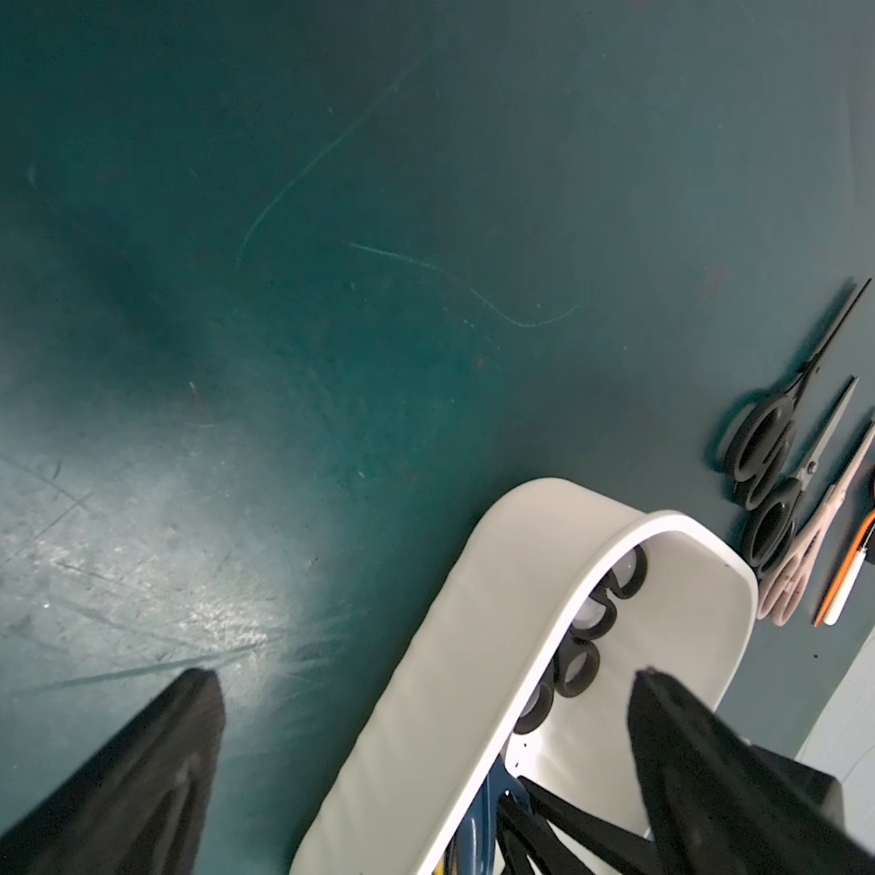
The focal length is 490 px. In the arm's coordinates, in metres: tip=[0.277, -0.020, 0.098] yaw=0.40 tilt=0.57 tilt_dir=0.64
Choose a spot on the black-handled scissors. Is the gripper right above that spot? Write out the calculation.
Black-handled scissors: at (763, 442)
Spot straight below the gripper: (291, 505)
Gap right in the picture ≈ 0.305 m
Gap up in the picture ≈ -0.038 m, ignoring height (the point only appears above the landing spot because of the viewpoint)
Picture right, in the arm's axes = (cos(yaw), sin(yaw)) = (cos(0.40), sin(0.40)) = (0.921, 0.389)
Picture up, in the arm's axes = (-sin(yaw), cos(yaw)) = (-0.389, 0.921)
Move = gap right · picture right + gap up · picture up = 0.305 · (0.921, 0.389) + (-0.038) · (-0.389, 0.921) = (0.296, 0.084) m
New position = tip + move = (0.277, -0.020) + (0.296, 0.084) = (0.573, 0.064) m
Distance to move = √(0.296² + 0.084²) = 0.308 m
Lined up (within 0.02 m)? 0.308 ≥ 0.02, so no
